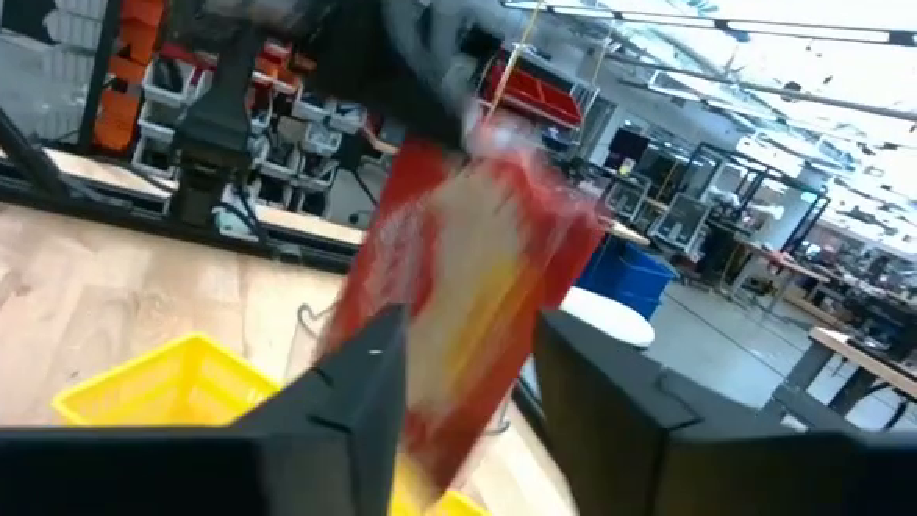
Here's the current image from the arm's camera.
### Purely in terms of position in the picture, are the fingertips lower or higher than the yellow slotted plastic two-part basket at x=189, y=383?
The fingertips are higher in the picture.

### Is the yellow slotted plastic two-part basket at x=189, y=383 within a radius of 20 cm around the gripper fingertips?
No

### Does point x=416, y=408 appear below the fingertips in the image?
Yes.

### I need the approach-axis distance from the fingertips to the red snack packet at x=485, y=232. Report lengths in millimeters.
Roughly 79 mm.

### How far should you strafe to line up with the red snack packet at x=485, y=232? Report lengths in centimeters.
It's 1.3 cm to the right.

